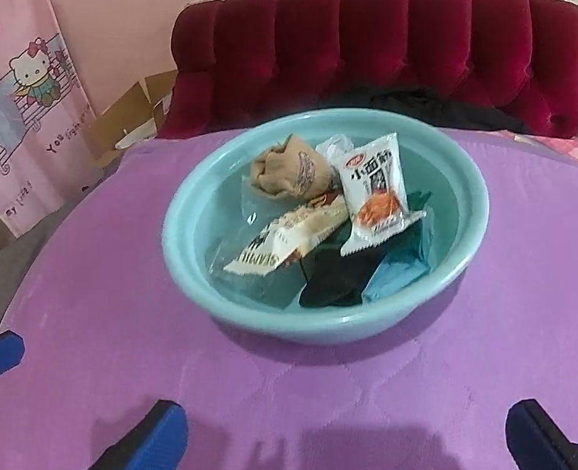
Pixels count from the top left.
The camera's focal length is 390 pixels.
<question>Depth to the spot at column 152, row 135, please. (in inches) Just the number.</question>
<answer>46.0</answer>
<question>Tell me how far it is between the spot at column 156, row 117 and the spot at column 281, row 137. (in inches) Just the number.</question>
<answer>32.7</answer>
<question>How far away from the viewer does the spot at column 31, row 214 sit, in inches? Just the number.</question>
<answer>45.4</answer>
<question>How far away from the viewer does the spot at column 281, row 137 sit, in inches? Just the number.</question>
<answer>16.1</answer>
